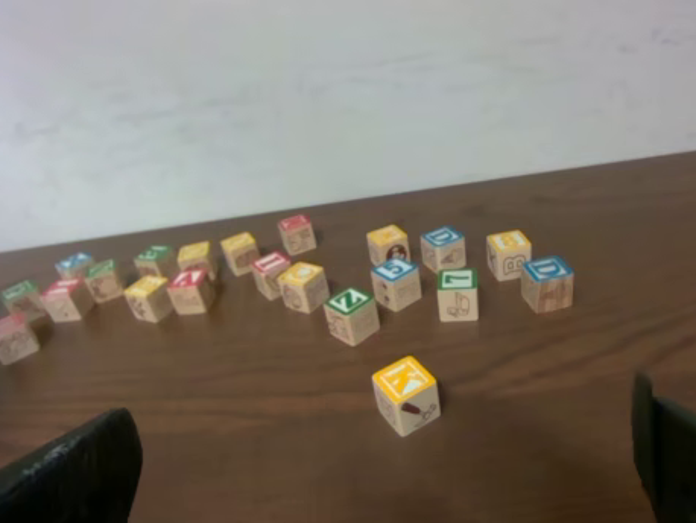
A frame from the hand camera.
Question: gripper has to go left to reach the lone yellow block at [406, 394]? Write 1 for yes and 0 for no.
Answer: 0

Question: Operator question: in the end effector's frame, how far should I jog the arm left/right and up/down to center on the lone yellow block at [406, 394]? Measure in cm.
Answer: 1.6 centimeters right; 11.5 centimeters down

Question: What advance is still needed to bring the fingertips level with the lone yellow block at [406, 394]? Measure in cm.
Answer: 16.3 centimeters

